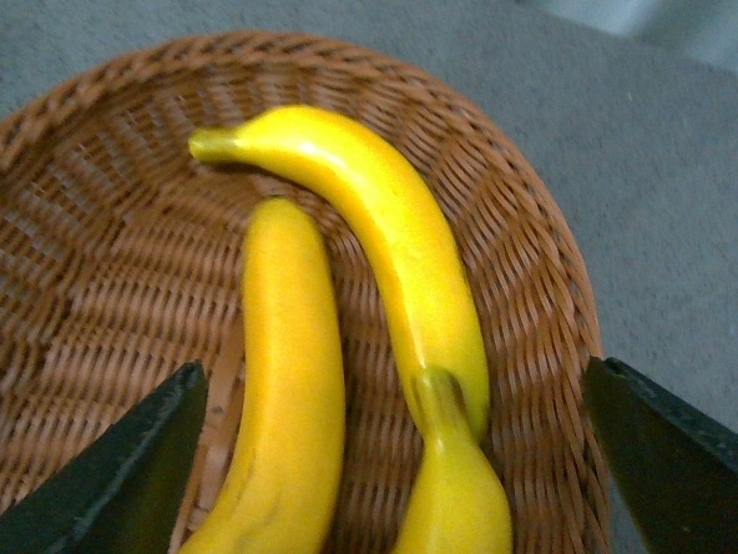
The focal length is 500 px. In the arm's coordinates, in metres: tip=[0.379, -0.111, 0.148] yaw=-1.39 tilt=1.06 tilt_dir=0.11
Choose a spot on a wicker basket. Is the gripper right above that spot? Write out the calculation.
Wicker basket: at (91, 247)
Where the gripper would land: (333, 442)
Offset right in the picture ~ -0.111 m
Offset up in the picture ~ 0.089 m
Picture right, in the arm's axes = (cos(yaw), sin(yaw)) = (cos(-1.39), sin(-1.39)) = (0.180, -0.984)
Picture up, in the arm's axes = (-sin(yaw), cos(yaw)) = (0.984, 0.180)
Move = offset right * picture right + offset up * picture up = -0.111 * (0.180, -0.984) + 0.089 * (0.984, 0.180) = (0.068, 0.125) m
Goal = tip + move = (0.379, -0.111) + (0.068, 0.125) = (0.447, 0.014) m
Distance to move = sqrt(0.068**2 + 0.125**2) = 0.142 m
Lined up (within 0.02 m)? 0.142 >= 0.02, so no
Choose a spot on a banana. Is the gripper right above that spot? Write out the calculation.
Banana: at (316, 147)
Where the gripper would land: (333, 442)
Offset right in the picture ~ -0.010 m
Offset up in the picture ~ 0.136 m
Picture right, in the arm's axes = (cos(yaw), sin(yaw)) = (cos(-1.39), sin(-1.39)) = (0.180, -0.984)
Picture up, in the arm's axes = (-sin(yaw), cos(yaw)) = (0.984, 0.180)
Move = offset right * picture right + offset up * picture up = -0.010 * (0.180, -0.984) + 0.136 * (0.984, 0.180) = (0.132, 0.034) m
Goal = tip + move = (0.379, -0.111) + (0.132, 0.034) = (0.511, -0.077) m
Distance to move = sqrt(0.132**2 + 0.034**2) = 0.136 m
Lined up (within 0.02 m)? 0.136 >= 0.02, so no
